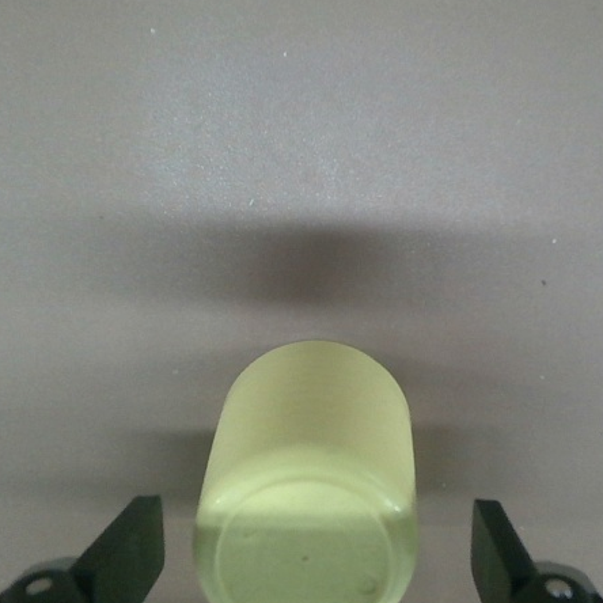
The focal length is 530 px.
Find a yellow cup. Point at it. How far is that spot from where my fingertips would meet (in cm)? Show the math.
Where the fingertips would meet: pixel (323, 512), depth ≈ 16.4 cm
Yellow cup: pixel (307, 526), depth ≈ 12.8 cm
Ahead = object depth − fingertip depth = 12.8 − 16.4 = -3.6 cm
Right of the fingertips ≈ -0.1 cm
Down from the fingertips ≈ -1.0 cm
Straight-line distance = √(ahead² + right² + down²) = √((-3.6)² + (-0.1)² + (-1.0)²) = 3.7 cm
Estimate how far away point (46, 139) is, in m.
0.185
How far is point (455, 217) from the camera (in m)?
0.198
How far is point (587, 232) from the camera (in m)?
0.201
